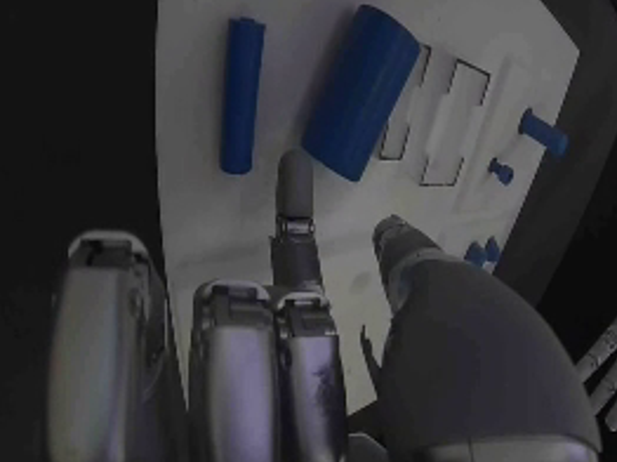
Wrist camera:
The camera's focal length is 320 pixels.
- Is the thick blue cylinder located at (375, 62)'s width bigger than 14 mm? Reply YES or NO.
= YES
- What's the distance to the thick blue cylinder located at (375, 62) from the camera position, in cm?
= 12.1
